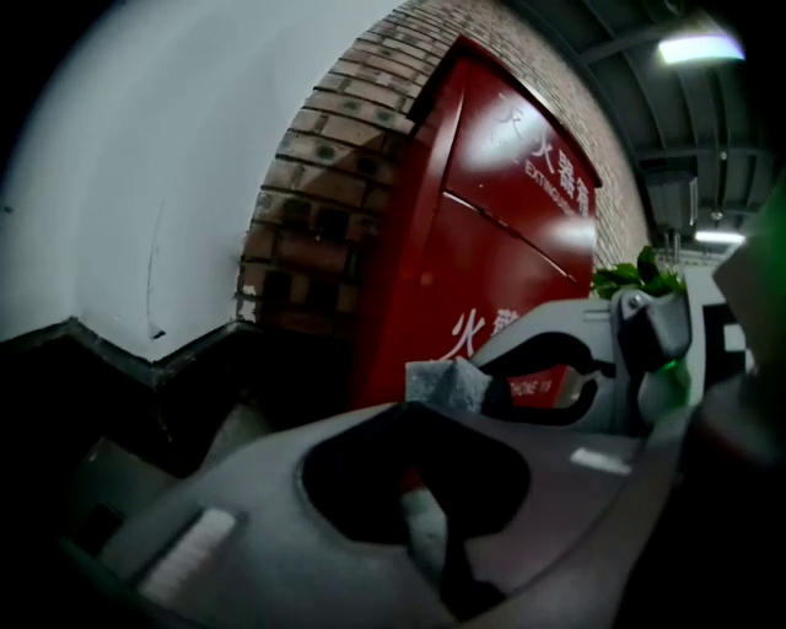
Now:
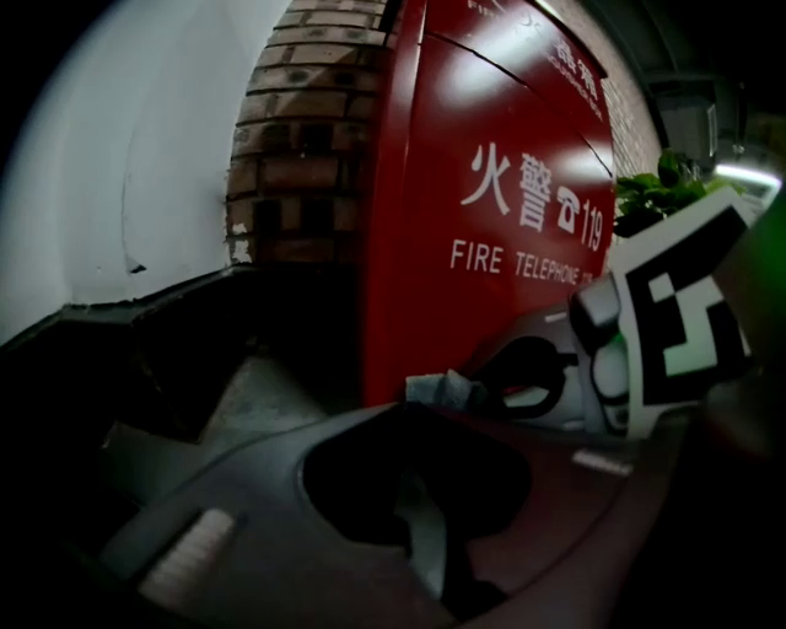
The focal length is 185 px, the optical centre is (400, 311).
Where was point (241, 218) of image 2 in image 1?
[252, 280]
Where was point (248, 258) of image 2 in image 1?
[253, 318]
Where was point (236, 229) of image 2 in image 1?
[246, 289]
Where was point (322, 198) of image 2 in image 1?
[329, 282]
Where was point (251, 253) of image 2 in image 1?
[256, 314]
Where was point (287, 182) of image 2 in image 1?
[301, 260]
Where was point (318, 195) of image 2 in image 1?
[326, 279]
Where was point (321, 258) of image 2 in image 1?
[319, 332]
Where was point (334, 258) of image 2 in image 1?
[330, 334]
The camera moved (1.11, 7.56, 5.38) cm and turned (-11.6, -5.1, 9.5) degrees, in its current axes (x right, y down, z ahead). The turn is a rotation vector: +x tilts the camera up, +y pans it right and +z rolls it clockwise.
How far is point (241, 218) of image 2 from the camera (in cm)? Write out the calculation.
In image 1: (252, 280)
Lens distortion: too large to triangulate
Depth: about 20.9 cm
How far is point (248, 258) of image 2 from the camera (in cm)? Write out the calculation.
In image 1: (253, 318)
Lens distortion: too large to triangulate
Depth: about 23.4 cm
